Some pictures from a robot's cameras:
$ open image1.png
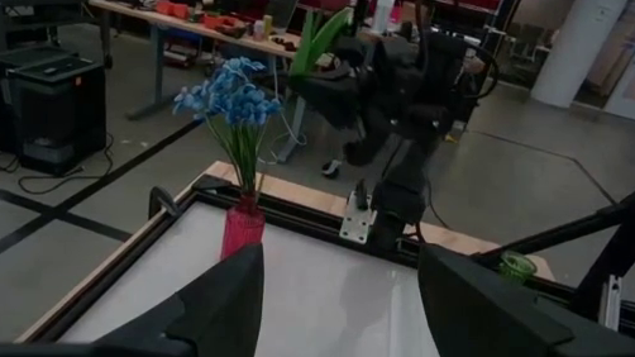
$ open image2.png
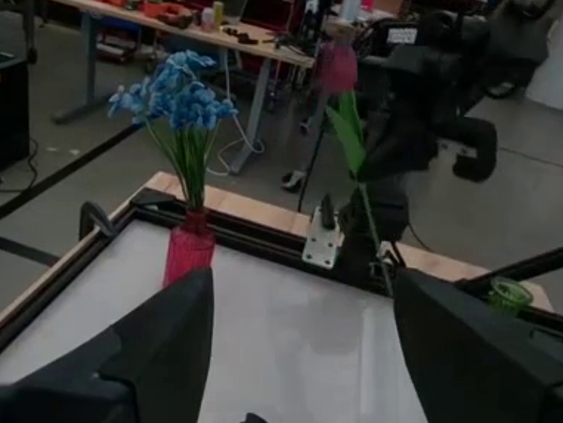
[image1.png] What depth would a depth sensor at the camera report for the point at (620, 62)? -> About 538cm.
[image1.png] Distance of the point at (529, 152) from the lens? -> Somewhere near 442cm.
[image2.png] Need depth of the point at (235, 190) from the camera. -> Its depth is about 280cm.
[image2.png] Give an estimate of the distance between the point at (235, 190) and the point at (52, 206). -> My estimate is 100cm.
